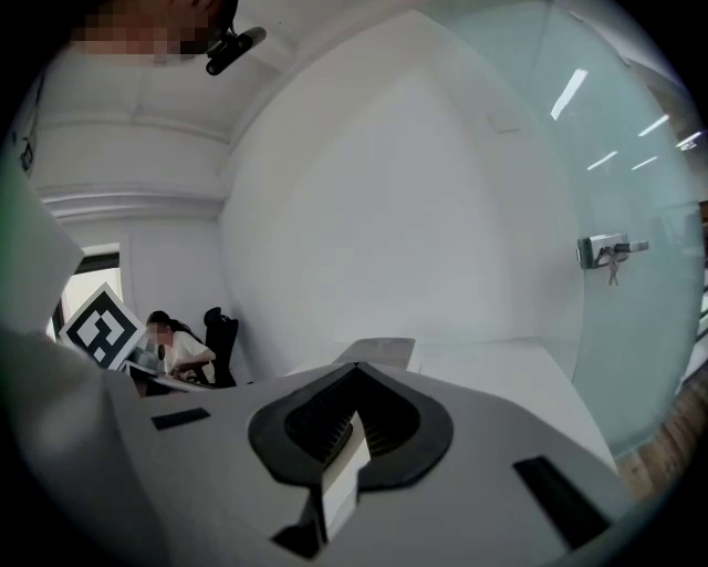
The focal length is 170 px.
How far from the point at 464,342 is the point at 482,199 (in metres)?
0.443

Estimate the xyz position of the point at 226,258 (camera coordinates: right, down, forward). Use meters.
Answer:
(-1.268, -0.227, 1.382)

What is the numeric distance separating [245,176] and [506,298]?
1.698m

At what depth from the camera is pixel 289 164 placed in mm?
759

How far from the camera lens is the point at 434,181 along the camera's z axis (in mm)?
446

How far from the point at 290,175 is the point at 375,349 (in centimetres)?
90.8

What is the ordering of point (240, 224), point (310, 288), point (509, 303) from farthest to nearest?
point (240, 224), point (310, 288), point (509, 303)

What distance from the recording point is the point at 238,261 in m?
1.223

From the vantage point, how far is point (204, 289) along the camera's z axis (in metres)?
1.333

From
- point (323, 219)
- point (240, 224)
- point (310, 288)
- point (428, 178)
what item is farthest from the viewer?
point (240, 224)

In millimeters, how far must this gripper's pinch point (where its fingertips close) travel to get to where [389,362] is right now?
297

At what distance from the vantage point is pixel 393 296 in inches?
22.88

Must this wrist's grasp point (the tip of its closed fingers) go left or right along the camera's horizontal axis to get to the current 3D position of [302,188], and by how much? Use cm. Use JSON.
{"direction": "left", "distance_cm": 25.4}

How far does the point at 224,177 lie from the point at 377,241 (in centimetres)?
186.0

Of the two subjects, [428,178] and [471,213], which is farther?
[428,178]

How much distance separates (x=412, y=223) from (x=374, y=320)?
37.9cm

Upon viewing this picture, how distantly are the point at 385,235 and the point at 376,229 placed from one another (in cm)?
4.0

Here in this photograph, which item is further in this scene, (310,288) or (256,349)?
(256,349)

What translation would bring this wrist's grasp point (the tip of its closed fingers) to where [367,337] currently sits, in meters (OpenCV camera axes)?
(0.054, 0.174, 0.558)

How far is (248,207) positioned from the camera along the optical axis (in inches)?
40.71

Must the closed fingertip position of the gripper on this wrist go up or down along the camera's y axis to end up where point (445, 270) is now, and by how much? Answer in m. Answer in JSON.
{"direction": "up", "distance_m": 0.087}

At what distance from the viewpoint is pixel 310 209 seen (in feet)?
2.364

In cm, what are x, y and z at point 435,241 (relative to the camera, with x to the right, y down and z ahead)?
(24.3, -12.3, 48.0)

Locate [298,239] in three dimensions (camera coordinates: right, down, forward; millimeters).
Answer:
(-288, -208, 787)

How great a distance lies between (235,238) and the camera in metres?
1.215

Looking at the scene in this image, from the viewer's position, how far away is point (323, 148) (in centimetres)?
63.4

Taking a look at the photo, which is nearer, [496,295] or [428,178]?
[496,295]
